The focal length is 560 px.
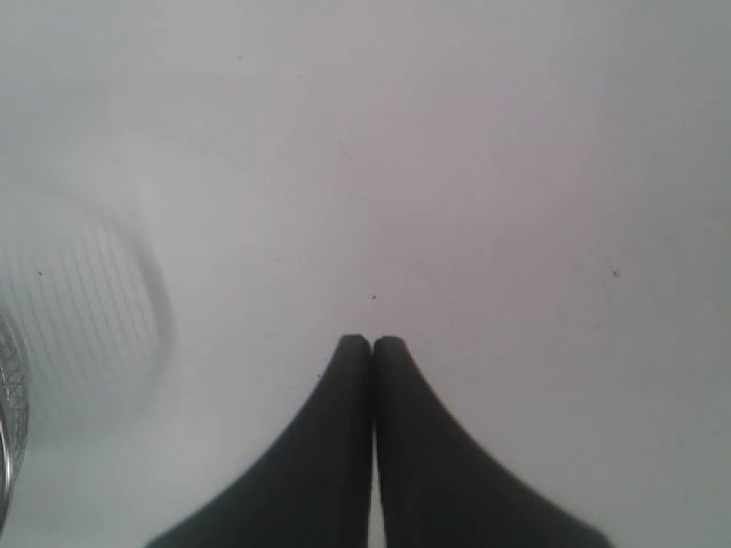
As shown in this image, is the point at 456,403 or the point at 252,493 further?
the point at 456,403

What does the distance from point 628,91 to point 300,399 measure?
19.4cm

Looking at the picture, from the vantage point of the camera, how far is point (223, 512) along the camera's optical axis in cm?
6.3

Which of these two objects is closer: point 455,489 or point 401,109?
point 455,489

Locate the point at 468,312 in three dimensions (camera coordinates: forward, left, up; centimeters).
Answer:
(24.8, -4.6, -2.8)

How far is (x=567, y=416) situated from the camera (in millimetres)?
248

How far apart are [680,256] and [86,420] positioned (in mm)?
284

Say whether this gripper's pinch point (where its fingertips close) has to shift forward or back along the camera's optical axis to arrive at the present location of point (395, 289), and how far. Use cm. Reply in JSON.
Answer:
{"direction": "forward", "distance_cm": 13.1}

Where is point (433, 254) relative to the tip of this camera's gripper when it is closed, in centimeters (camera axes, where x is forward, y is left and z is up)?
(12.7, -2.9, 3.2)

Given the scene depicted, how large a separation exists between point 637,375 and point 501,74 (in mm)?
139

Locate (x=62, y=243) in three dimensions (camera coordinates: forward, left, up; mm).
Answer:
(271, 144, 3)

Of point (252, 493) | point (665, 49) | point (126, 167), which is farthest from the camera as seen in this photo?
point (126, 167)

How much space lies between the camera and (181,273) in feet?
0.869

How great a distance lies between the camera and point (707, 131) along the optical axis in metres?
0.225

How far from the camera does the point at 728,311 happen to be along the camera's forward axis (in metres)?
0.233

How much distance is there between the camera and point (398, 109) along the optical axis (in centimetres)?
24.1

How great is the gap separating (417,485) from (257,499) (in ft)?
0.063

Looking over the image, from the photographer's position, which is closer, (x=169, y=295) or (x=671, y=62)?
(x=671, y=62)

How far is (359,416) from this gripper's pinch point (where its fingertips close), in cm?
3.2

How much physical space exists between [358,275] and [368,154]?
0.054m

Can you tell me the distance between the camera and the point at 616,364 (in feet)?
0.794

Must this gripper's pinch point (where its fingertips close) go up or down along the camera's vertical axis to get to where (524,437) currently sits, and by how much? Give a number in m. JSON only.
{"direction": "down", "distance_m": 0.050}

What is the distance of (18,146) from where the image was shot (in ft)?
0.877

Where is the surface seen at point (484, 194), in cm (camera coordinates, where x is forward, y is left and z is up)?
(24.0, -5.2, 2.3)

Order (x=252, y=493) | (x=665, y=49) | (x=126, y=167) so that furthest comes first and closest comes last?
(x=126, y=167) > (x=665, y=49) > (x=252, y=493)

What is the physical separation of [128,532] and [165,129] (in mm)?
202

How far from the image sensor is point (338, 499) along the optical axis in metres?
0.066
